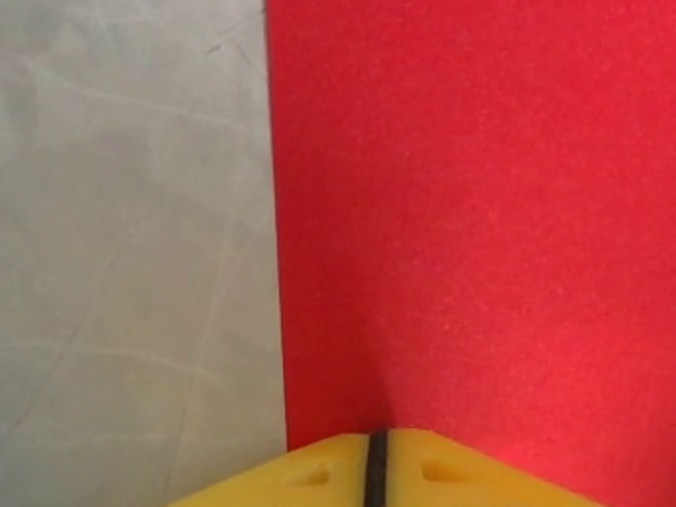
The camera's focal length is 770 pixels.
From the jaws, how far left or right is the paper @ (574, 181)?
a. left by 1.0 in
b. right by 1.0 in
b. right by 1.0 in
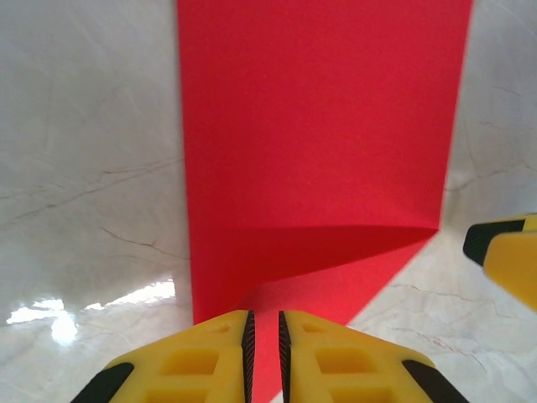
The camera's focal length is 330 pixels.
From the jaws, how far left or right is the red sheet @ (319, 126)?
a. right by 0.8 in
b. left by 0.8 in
a. right by 0.8 in
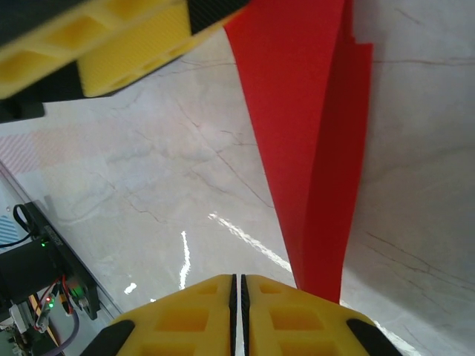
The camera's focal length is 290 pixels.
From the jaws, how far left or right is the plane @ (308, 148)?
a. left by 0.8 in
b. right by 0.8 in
b. right by 0.8 in
